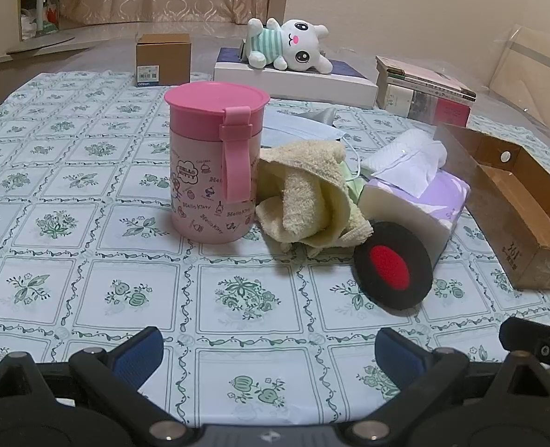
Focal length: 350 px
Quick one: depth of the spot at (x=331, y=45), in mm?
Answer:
Approximately 1435 mm
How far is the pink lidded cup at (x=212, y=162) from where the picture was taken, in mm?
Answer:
Approximately 277 mm
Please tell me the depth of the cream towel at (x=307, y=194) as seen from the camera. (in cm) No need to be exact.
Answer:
Approximately 28 cm
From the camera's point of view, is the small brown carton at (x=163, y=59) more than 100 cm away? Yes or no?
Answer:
No
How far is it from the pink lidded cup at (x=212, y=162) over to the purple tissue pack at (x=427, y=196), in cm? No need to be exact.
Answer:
Approximately 20 cm
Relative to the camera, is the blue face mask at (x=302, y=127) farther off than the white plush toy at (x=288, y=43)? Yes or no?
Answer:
No
